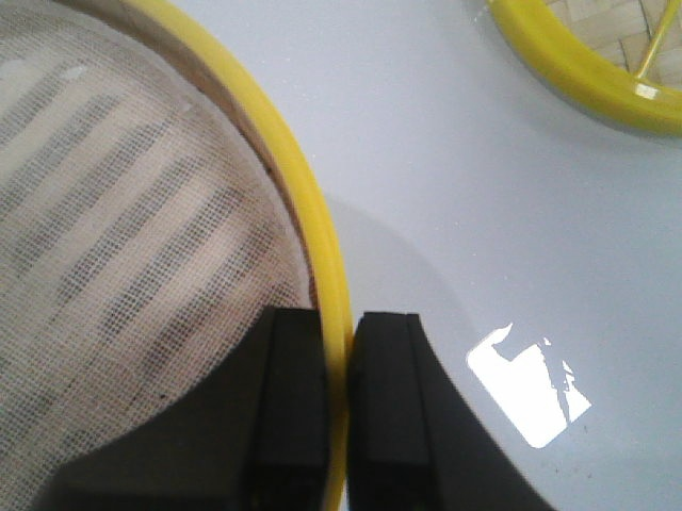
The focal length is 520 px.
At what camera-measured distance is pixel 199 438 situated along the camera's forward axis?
0.071 metres

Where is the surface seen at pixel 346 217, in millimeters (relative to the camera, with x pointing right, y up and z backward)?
(2, 7, -248)

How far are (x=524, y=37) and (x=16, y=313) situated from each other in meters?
0.238

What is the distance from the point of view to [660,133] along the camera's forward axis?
26.3 cm

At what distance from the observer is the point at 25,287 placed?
0.150 meters

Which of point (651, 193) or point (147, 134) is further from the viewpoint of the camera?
point (651, 193)

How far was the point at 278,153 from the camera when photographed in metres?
0.113

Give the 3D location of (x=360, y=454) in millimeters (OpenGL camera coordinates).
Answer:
(3, -32, -75)

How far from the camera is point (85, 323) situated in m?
0.147

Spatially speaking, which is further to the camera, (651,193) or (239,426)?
(651,193)

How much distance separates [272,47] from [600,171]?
174 millimetres

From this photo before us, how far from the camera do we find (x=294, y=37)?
0.858 ft

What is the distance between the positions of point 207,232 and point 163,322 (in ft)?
0.091

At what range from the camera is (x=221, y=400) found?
0.080m

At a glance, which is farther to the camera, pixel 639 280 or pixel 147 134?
pixel 639 280

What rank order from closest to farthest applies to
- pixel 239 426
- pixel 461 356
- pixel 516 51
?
pixel 239 426 → pixel 461 356 → pixel 516 51

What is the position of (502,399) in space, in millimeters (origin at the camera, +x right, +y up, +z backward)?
(73, -76, -239)

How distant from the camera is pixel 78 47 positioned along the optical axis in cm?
16.0

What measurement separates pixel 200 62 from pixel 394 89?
156 mm

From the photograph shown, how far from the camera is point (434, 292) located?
0.804 ft

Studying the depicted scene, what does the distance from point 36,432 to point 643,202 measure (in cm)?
26.8

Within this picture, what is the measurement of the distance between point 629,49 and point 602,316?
126mm

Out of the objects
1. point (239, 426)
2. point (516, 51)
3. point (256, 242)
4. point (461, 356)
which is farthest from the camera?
point (516, 51)
